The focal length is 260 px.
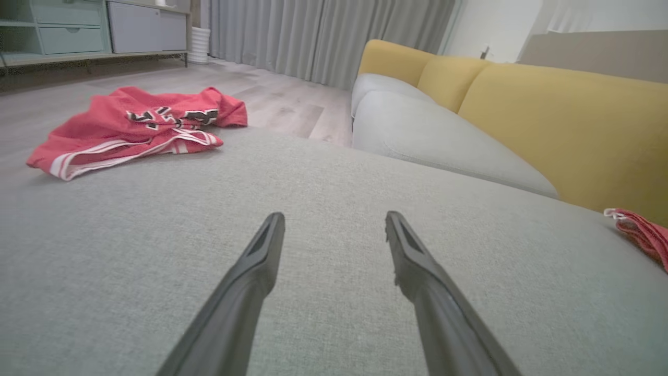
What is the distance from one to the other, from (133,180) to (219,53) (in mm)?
4087

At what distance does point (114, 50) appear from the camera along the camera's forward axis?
1695 mm

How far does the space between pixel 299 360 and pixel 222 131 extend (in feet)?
1.258

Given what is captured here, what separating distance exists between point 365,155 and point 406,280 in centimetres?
40.1

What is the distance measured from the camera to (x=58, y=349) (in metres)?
0.141

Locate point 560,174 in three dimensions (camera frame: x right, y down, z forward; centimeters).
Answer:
(70.6, -7.9, 77.6)

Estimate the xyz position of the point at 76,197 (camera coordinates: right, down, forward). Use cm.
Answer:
(-24.6, -0.2, 23.2)

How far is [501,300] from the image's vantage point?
0.228 meters

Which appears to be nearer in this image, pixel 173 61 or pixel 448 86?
pixel 448 86

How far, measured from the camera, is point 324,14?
3212 mm

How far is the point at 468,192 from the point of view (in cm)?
40.0

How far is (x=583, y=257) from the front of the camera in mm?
314

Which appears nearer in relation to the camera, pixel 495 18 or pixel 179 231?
pixel 179 231

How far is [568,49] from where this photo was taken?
1228 mm

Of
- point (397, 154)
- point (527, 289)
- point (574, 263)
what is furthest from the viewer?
point (397, 154)

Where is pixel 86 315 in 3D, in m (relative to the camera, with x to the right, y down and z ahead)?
(-0.160, 0.075, 0.156)

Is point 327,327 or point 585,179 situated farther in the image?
point 585,179

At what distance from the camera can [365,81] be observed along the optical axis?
2.128m

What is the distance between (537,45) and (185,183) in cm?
204.3

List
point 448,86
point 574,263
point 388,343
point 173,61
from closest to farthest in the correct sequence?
point 388,343, point 574,263, point 448,86, point 173,61

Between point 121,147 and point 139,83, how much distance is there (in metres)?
2.029

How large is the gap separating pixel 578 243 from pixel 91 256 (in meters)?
0.549

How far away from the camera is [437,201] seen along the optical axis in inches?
13.77
